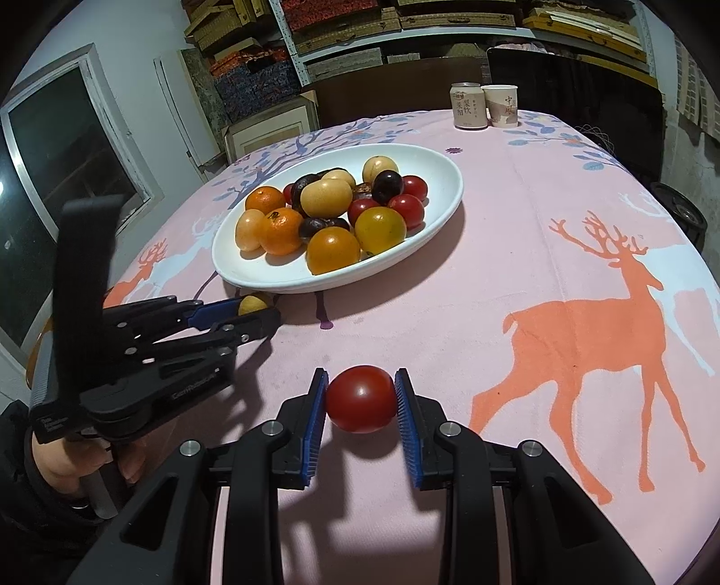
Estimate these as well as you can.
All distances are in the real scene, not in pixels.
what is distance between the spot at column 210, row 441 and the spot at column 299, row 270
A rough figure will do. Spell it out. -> fifteen centimetres
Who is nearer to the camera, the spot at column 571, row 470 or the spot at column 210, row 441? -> the spot at column 571, row 470
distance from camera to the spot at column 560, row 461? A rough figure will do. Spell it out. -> nine centimetres
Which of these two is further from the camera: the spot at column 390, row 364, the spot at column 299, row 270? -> the spot at column 299, row 270
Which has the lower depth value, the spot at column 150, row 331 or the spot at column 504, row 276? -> the spot at column 150, row 331
